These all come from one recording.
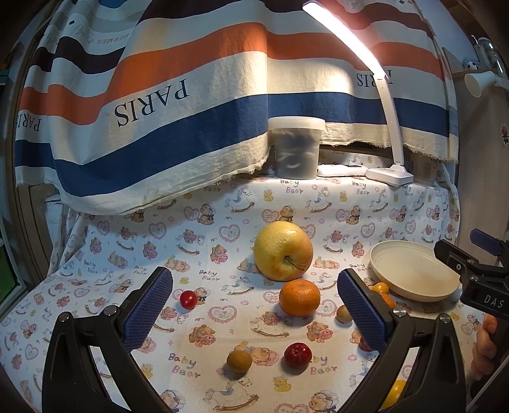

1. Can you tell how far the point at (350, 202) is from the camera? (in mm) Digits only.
318
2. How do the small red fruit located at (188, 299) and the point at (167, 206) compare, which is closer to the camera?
small red fruit located at (188, 299)
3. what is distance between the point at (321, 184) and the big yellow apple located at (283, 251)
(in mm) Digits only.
134
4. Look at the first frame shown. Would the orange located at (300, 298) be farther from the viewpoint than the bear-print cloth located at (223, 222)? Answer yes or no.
no
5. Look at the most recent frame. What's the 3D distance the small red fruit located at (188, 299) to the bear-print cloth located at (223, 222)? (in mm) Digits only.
143
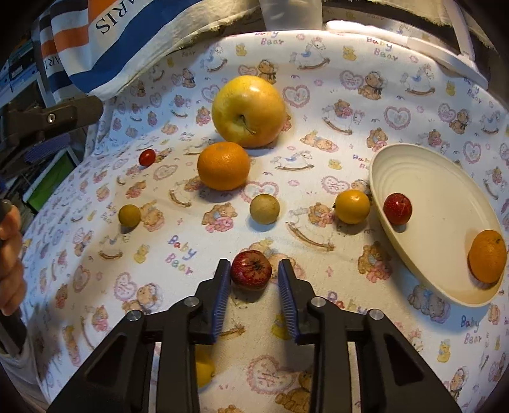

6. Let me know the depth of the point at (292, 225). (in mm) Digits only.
153
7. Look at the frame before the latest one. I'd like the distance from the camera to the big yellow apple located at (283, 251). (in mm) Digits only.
260
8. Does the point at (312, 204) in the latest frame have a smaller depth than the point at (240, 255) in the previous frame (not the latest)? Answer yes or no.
yes
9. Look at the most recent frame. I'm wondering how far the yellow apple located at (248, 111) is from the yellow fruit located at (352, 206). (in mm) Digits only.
139
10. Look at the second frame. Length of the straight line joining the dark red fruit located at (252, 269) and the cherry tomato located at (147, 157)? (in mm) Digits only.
223
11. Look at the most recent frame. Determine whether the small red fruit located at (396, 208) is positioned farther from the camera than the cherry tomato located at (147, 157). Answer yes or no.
no
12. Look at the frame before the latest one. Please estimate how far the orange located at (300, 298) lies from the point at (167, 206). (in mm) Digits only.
254
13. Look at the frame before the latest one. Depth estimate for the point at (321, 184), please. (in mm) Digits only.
312
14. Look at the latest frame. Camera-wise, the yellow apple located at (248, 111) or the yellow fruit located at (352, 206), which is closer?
yellow fruit
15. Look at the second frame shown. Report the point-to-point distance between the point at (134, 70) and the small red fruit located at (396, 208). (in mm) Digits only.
382
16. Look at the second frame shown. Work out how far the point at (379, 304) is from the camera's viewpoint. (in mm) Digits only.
102
